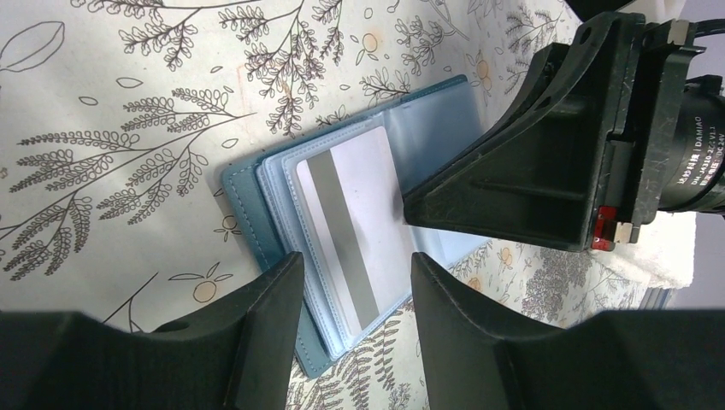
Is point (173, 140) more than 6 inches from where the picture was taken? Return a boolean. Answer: false
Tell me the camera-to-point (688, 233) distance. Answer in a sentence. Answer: In camera coordinates, point (688, 233) has a depth of 15.8 inches.
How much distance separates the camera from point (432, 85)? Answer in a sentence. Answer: Point (432, 85) sits 8.1 inches from the camera.
